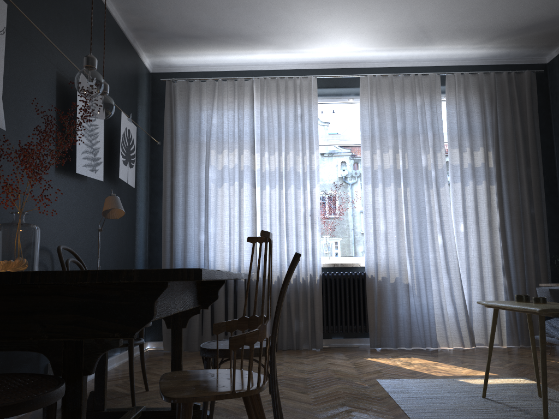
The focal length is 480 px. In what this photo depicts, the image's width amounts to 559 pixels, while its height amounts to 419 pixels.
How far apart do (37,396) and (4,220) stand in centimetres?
173

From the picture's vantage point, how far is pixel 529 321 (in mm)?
2710

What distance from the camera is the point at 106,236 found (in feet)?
12.8

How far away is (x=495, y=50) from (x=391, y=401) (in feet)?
12.9

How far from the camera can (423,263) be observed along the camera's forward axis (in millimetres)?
4753

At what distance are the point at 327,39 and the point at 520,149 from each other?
2.24 metres

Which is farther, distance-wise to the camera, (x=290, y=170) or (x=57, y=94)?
(x=290, y=170)

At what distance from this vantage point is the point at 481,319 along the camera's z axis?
4.73m

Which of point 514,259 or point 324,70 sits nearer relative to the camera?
point 514,259

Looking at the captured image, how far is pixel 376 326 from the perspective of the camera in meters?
4.70

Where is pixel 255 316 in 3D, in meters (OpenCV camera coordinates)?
(-0.08, 0.35, 1.72)

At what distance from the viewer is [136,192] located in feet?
15.4

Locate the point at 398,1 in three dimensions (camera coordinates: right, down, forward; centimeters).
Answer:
(100, -182, 410)

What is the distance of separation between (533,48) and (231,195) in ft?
11.3

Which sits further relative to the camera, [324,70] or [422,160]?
[324,70]

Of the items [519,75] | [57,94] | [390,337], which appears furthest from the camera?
[519,75]

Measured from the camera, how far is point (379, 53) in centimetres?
504

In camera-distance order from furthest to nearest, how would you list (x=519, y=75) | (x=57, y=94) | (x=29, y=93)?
1. (x=519, y=75)
2. (x=57, y=94)
3. (x=29, y=93)

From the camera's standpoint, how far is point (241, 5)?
162 inches

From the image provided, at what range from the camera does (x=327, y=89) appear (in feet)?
17.2

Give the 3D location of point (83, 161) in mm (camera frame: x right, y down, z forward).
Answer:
(-1319, -378, 3262)

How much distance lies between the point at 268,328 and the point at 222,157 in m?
3.64

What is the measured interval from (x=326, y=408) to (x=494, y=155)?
11.2 ft
